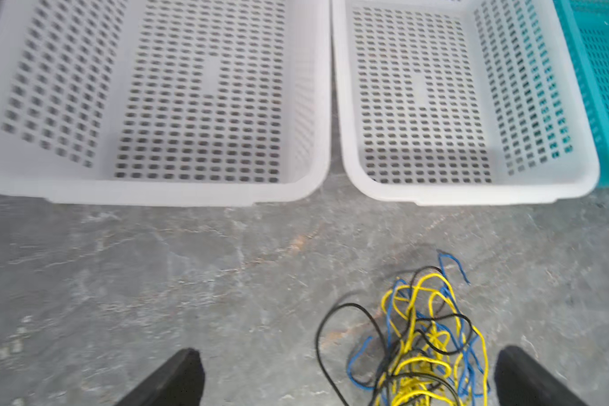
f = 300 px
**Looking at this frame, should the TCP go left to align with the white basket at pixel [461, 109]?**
no

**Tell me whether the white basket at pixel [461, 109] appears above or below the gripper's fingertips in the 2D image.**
above

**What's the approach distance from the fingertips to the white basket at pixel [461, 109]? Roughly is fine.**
36 centimetres

